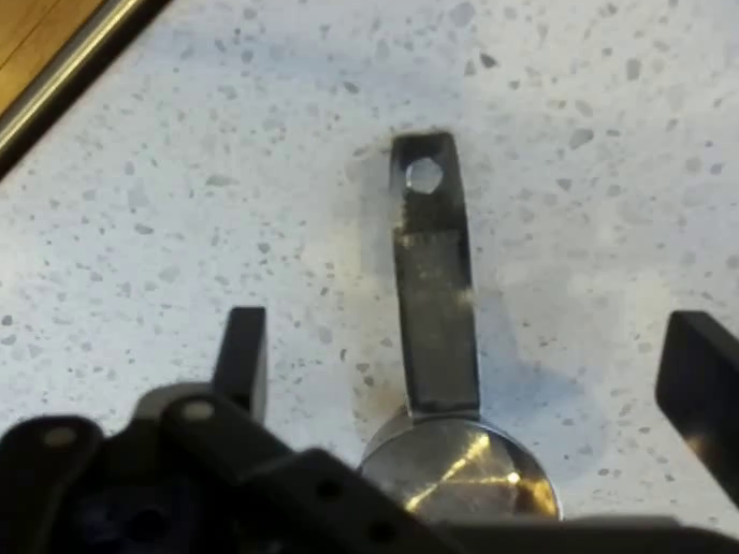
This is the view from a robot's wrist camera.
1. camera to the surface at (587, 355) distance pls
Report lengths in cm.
22.1cm
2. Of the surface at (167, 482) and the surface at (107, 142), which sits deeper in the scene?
the surface at (107, 142)
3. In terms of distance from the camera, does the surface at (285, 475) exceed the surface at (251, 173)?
no
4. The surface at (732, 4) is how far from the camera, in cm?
17.6cm
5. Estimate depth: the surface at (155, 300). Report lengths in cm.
20.9cm
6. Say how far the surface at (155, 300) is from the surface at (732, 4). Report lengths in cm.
15.5cm
